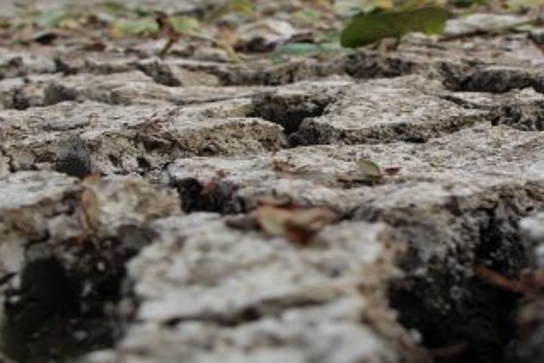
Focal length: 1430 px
Checking the point at (x=324, y=338) against the green leaf seen at (x=393, y=26), the farther from the camera turns out to be the green leaf seen at (x=393, y=26).
The vector from the green leaf seen at (x=393, y=26) to the point at (x=365, y=51) has a length of 36 mm.
The 3D distance between the point at (x=324, y=338) and the point at (x=422, y=259) comes to 95 mm.
The range from the camera to the point at (x=422, y=259) is 646 mm.
Measured from the camera, the point at (x=365, y=51) is 1059 mm away.
Relative to the camera, the point at (x=33, y=154) sits at a depth of 831 mm.
